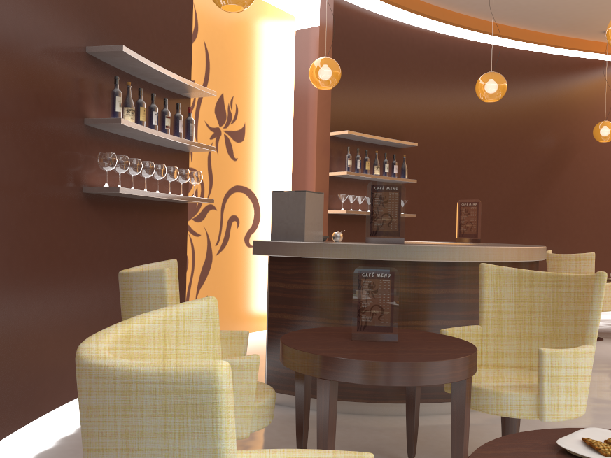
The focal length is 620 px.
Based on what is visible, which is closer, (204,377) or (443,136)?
(204,377)

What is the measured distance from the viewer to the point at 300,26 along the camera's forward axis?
8.24 metres

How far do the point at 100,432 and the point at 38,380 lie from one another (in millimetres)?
2893

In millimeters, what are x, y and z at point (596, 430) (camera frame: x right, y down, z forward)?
(714, 495, 1543)

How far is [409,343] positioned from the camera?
2.78 meters

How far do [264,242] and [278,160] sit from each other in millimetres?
3407

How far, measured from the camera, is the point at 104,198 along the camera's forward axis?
4054 millimetres

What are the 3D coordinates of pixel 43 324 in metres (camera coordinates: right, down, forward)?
(-1.46, 0.53, 3.40)

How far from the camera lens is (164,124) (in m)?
4.52

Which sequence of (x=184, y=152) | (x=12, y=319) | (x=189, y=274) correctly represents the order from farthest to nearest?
(x=189, y=274) > (x=184, y=152) > (x=12, y=319)

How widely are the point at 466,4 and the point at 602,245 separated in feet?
13.6

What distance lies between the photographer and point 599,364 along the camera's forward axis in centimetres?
584

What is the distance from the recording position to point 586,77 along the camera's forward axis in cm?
920

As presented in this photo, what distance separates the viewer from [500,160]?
8.68 metres

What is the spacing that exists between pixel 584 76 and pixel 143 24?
7.07 metres

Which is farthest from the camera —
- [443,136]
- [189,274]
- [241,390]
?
[443,136]

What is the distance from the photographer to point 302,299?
13.3 ft

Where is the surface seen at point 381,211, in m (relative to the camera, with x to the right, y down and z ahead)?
(0.51, -0.12, 4.16)

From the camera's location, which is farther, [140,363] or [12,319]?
[12,319]

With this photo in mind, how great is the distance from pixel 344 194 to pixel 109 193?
3426mm

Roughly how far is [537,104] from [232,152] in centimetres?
473

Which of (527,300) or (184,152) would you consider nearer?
(527,300)

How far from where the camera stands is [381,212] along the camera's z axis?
4.16m
